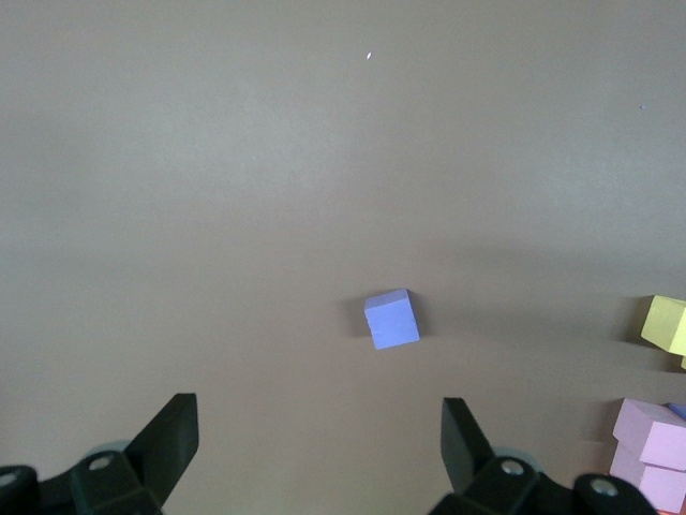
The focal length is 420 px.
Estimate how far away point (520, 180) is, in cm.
56.0
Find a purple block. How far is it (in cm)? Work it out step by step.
Pixel: (389, 313)
Edge pixels: (384, 294), (397, 344)
Span in the image = √((397 − 384)² + (344 − 294)²) = 52 px
True span ≈ 6.9 cm
Distance = focal length × true span / span in the image = 420 × 6.9 / 52 = 55.7 cm
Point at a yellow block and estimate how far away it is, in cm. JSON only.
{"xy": [666, 322], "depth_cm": 53.7}
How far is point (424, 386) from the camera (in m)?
0.621
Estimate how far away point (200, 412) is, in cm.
66.1
